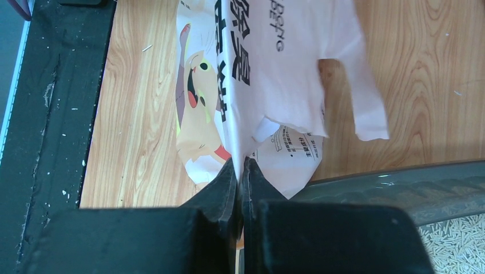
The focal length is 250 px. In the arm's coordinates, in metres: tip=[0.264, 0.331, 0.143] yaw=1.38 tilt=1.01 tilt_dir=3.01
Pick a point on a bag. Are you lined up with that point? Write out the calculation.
Bag: at (255, 43)
Where the gripper would land if it went straight down: (246, 166)
Gap right in the picture ≈ 0.017 m
Gap up in the picture ≈ 0.065 m
Picture right, in the arm's axes = (cos(yaw), sin(yaw)) = (cos(1.38), sin(1.38)) = (0.190, 0.982)
Picture up, in the arm's axes = (-sin(yaw), cos(yaw)) = (-0.982, 0.190)
Move = gap right · picture right + gap up · picture up = 0.017 · (0.190, 0.982) + 0.065 · (-0.982, 0.190) = (-0.061, 0.029) m
Goal = tip + move = (0.264, 0.331) + (-0.061, 0.029) = (0.203, 0.360) m
Length of the move = √((-0.061)² + 0.029²) = 0.068 m
Lined up (within 0.02 m)? 0.068 ≥ 0.02, so no
